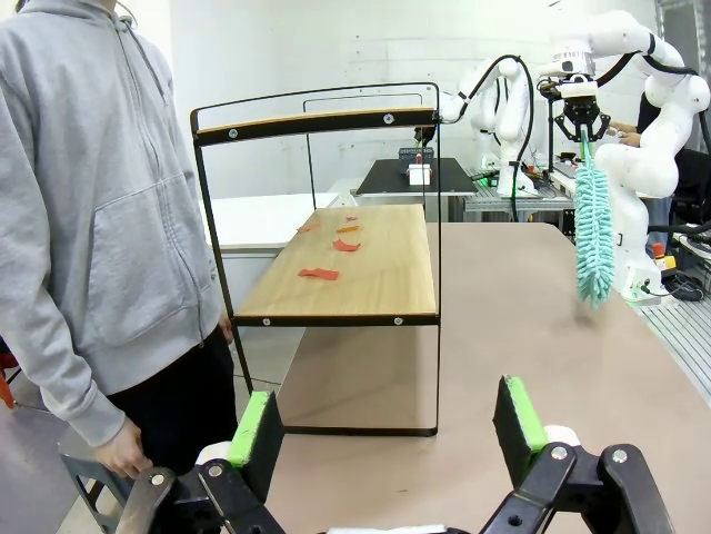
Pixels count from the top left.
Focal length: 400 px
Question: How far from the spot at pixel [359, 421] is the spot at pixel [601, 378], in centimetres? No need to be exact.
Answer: 34 cm

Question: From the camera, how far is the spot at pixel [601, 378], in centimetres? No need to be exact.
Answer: 47 cm

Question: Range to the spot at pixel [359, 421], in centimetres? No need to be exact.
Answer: 46 cm

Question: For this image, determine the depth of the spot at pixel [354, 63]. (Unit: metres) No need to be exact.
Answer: 3.24 m

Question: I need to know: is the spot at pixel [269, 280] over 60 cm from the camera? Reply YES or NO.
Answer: NO

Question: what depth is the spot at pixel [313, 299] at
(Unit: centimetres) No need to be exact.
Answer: 40 cm

